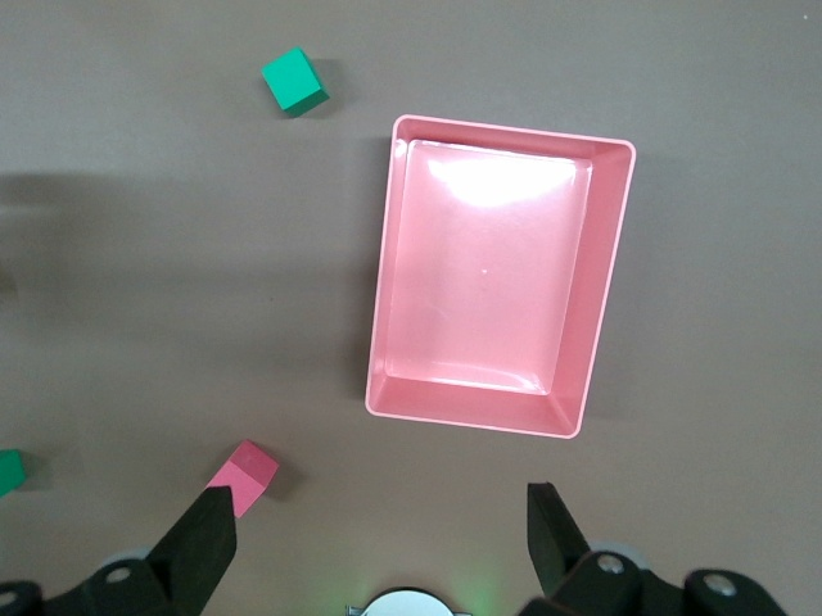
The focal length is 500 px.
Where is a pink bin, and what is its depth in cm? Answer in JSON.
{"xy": [504, 217], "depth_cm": 60.0}
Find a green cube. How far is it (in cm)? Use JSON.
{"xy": [292, 80], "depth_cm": 53.3}
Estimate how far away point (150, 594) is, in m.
0.095
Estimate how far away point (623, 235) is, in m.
0.599
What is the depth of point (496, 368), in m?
0.645
